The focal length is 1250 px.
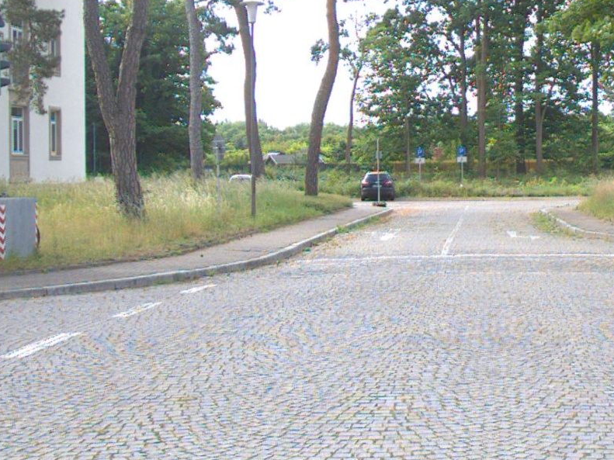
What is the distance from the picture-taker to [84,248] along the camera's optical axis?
73.9 ft

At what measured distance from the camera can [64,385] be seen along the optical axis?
9477 mm

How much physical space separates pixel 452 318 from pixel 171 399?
462cm

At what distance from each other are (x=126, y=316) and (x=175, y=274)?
19.0ft

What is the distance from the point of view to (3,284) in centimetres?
1881

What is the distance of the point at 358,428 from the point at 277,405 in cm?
95

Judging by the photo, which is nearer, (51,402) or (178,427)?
(178,427)

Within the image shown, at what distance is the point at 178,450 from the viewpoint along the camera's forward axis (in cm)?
712

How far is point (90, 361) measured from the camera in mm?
10582

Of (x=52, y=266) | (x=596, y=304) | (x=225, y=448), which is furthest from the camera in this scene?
(x=52, y=266)

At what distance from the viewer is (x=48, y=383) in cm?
967

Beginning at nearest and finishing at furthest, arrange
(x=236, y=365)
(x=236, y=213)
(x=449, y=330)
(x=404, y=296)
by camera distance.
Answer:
(x=236, y=365) < (x=449, y=330) < (x=404, y=296) < (x=236, y=213)

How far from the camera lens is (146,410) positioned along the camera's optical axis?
8365 mm

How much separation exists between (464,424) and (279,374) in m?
2.42

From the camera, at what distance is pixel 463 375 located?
9.26 metres

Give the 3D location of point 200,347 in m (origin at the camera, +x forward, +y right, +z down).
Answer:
(11.16, -0.90, 0.97)

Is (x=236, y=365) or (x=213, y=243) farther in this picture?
(x=213, y=243)

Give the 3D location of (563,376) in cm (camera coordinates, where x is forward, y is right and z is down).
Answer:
(901, 185, 102)

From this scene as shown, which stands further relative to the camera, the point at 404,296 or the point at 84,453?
the point at 404,296

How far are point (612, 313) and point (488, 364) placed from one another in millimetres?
3772

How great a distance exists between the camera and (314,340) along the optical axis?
11469 mm

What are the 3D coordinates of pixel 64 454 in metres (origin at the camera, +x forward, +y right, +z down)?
(7.22, -1.31, 1.17)

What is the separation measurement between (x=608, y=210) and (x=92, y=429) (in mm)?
31181
